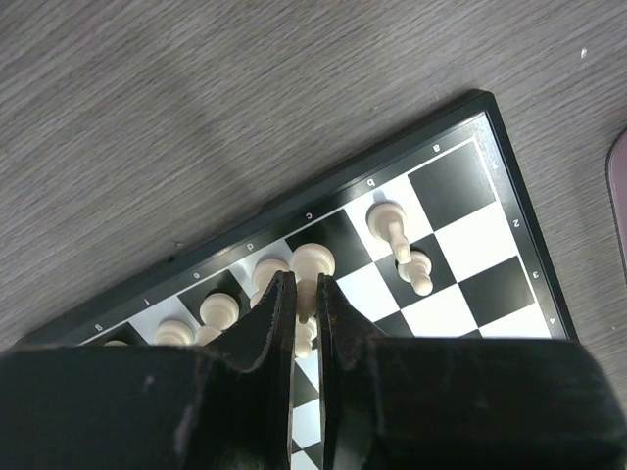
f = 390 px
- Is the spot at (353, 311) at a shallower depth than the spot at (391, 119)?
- Yes
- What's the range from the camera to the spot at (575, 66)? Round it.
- 17 cm
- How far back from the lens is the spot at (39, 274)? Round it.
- 21 cm
